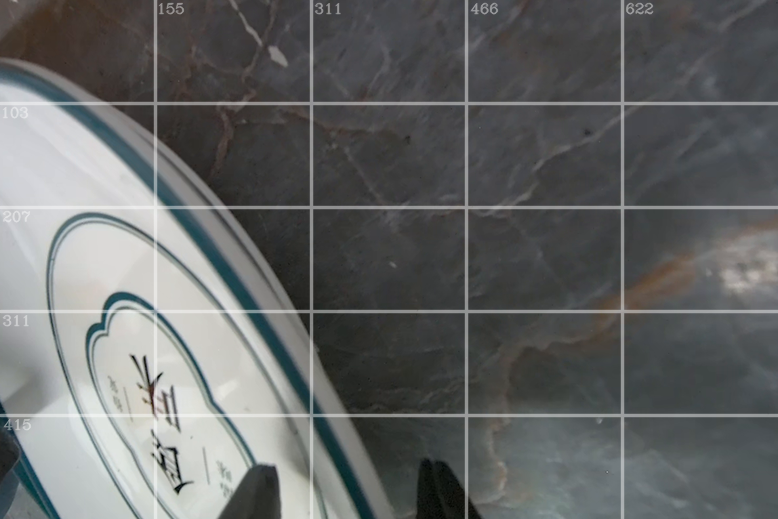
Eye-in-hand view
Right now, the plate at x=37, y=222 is 0.120 m from the gripper tips.
